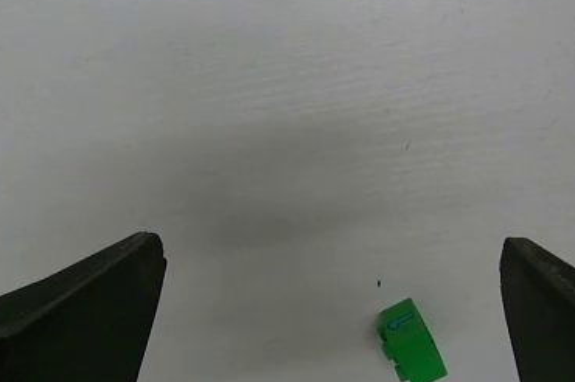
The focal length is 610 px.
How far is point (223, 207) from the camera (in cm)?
30.1
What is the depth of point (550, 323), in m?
0.111
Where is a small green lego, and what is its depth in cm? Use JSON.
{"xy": [409, 347], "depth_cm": 30.6}
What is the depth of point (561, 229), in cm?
32.8
